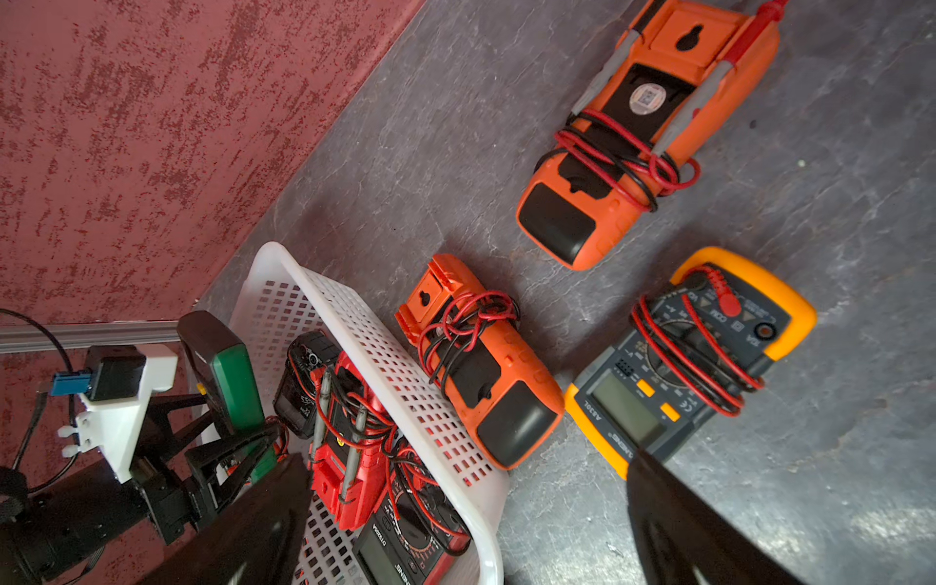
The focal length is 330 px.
I need the distance from the fingertips to the small dark meter at (303, 385). Report lengths in centimeters. Just the number.
Answer: 34.2
